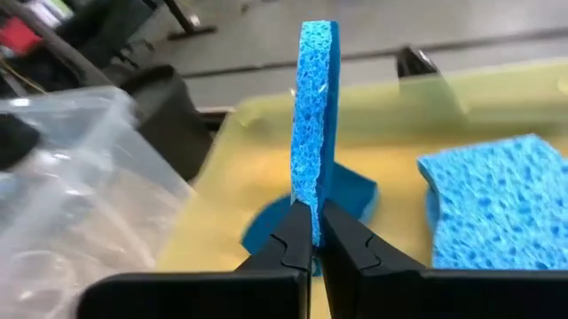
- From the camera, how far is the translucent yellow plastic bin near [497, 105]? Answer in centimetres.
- 20.7 cm
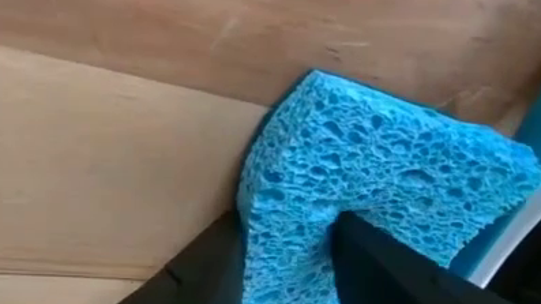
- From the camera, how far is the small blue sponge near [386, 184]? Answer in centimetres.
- 9.8 cm
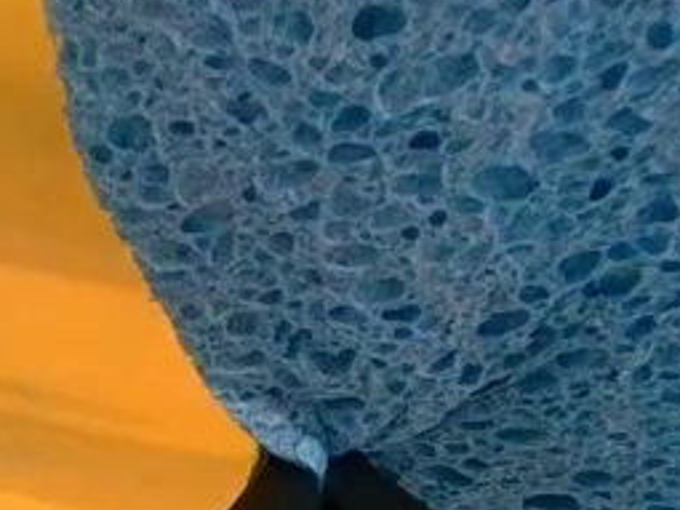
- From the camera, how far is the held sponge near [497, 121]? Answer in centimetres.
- 8.7 cm
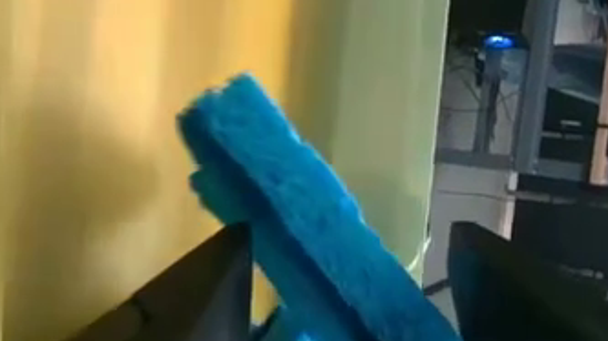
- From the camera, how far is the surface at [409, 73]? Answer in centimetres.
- 23.7 cm
